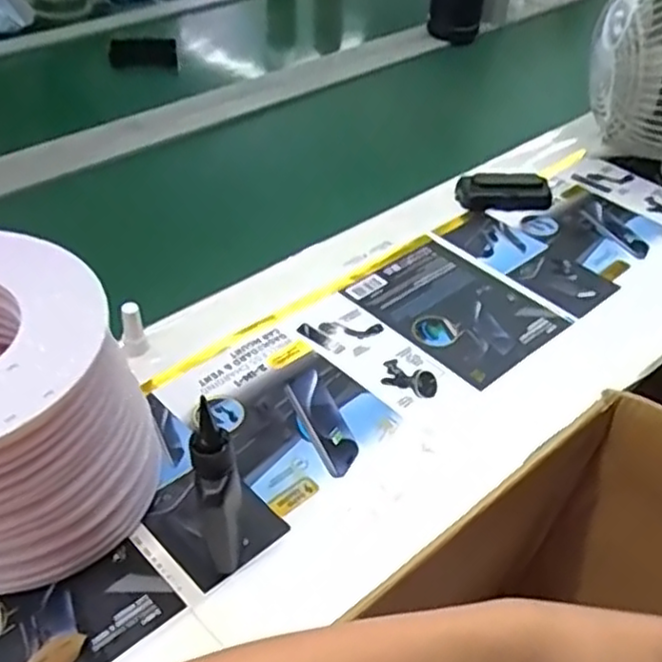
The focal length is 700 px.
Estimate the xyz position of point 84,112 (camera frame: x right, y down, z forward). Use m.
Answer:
(-0.360, -0.312, 1.091)

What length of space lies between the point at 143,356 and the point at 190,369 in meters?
0.057

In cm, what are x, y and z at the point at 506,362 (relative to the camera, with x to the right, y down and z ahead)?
(16.0, 3.0, 63.9)

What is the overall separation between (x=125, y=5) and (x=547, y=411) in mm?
992

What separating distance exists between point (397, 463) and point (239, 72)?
27.24 inches

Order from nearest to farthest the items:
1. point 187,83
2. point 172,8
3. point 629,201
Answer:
1. point 629,201
2. point 187,83
3. point 172,8

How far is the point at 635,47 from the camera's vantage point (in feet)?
2.588

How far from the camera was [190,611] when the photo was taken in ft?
1.483

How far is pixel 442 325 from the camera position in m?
0.675

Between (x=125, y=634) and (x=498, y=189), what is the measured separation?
61.5 cm

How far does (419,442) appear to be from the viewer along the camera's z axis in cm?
56.0

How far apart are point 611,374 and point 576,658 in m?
0.337

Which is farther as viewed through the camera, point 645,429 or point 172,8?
point 172,8

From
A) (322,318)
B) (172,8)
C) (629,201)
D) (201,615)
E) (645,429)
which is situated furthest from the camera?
(172,8)

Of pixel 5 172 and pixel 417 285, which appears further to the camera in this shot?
pixel 5 172

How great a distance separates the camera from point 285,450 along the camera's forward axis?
559 mm

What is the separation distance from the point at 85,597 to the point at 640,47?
0.758m

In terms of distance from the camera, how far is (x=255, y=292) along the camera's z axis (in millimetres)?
706

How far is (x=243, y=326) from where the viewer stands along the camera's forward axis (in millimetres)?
675

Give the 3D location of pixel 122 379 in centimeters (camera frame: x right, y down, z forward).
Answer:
(-13.6, 3.3, 46.0)

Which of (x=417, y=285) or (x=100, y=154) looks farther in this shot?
(x=100, y=154)

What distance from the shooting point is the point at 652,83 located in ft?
2.665

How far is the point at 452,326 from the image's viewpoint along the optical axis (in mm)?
673
